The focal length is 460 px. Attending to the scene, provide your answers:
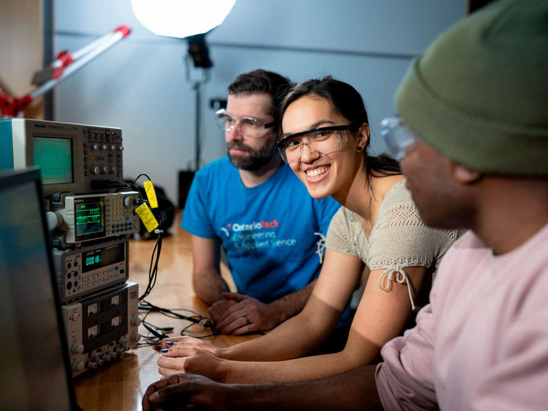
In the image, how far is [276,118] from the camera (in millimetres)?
1796

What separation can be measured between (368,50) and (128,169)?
2376 millimetres

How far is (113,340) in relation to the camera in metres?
1.12

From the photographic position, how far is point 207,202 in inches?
74.3

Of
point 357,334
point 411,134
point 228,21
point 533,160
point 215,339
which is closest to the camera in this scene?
point 533,160

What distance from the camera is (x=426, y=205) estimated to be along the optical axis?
0.67 metres

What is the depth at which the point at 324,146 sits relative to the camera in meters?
1.24

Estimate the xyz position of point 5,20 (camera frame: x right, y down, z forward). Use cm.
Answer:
(-183, -126, 312)

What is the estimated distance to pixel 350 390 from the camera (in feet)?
3.04

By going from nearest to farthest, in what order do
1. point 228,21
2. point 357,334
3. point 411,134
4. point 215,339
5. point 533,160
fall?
1. point 533,160
2. point 411,134
3. point 357,334
4. point 215,339
5. point 228,21

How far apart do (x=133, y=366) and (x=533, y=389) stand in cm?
89

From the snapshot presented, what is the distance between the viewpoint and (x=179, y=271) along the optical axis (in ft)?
6.56

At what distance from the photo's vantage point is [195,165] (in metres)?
3.81

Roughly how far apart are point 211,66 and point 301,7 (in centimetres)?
105

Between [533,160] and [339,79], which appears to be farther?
[339,79]

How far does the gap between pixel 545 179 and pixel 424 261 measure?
0.51 m

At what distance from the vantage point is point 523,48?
0.53 metres

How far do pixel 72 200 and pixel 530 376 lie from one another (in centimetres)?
87

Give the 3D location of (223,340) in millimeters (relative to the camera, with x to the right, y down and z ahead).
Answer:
(-143, 379, 1297)

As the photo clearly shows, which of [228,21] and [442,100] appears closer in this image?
[442,100]

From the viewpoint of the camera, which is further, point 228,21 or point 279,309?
point 228,21

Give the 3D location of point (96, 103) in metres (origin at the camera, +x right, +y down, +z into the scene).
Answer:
(-1.39, -0.80, 3.60)

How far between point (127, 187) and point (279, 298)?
0.71 metres
